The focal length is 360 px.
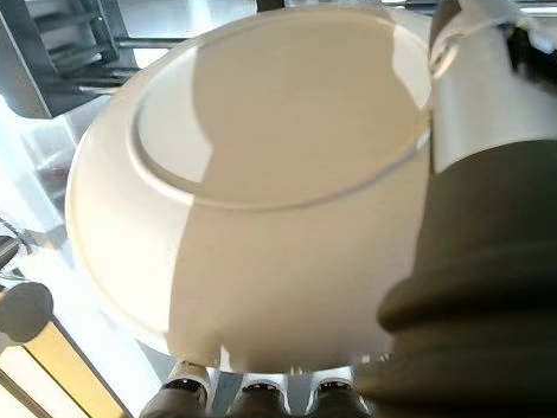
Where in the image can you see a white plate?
(263,195)

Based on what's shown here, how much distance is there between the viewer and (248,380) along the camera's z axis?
0.090m

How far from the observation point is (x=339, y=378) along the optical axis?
8.6 cm

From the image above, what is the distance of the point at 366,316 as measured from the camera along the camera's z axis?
8.6cm

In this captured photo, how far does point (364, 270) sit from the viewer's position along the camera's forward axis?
89mm

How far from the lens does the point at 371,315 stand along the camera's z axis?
0.086 metres

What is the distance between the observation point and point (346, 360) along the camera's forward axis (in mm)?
86

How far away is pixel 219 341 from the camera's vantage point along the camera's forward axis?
9.1cm
